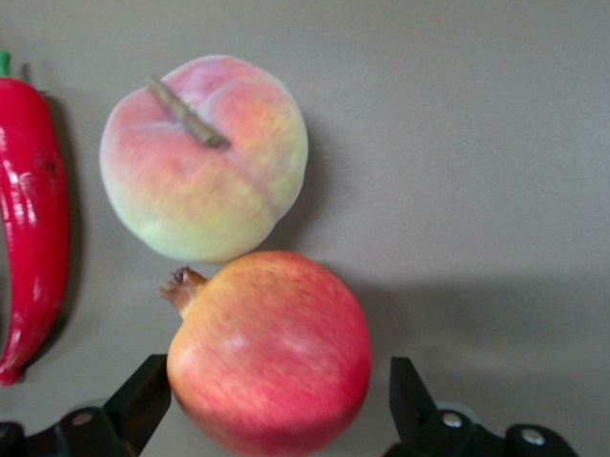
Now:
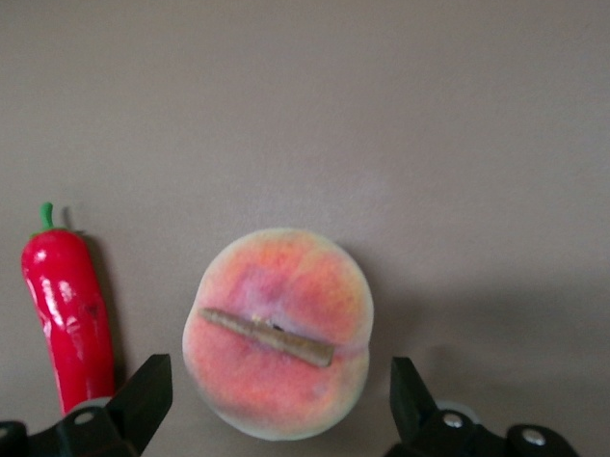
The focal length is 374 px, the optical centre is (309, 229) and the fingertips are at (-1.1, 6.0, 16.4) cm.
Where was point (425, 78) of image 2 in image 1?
out of view
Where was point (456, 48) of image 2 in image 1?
out of view
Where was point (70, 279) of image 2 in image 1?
[26, 131]
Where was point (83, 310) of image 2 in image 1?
[39, 165]
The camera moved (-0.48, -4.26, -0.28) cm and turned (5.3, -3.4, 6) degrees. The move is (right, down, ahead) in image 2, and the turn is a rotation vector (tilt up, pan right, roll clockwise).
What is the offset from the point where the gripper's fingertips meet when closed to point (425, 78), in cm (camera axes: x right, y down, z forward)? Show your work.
Same point in image 1: out of view, so can't triangulate
Depth by eye ≈ 19.1 cm
Right of the camera = (x - centre x) · depth / focal length = (425 - 309) · 19.1 / 374 = 5.9 cm
Down from the camera = (y - centre y) · depth / focal length = (78 - 229) · 19.1 / 374 = -7.7 cm
Offset = (right, down, depth) - fingertips = (5.9, -7.7, 19.1) - (-1.1, 6.0, 16.4) = (7.0, -13.7, 2.7) cm
Between the fingers? no
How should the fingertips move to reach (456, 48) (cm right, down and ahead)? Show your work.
Same point in image 1: out of view, so can't triangulate
Depth by eye ≈ 19.0 cm
Right of the camera ≈ 7.6 cm
Down from the camera ≈ -9.3 cm
Offset = (right, down, depth) - fingertips = (7.6, -9.3, 19.0) - (-1.1, 6.0, 16.4) = (8.7, -15.3, 2.6) cm
Between the fingers? no
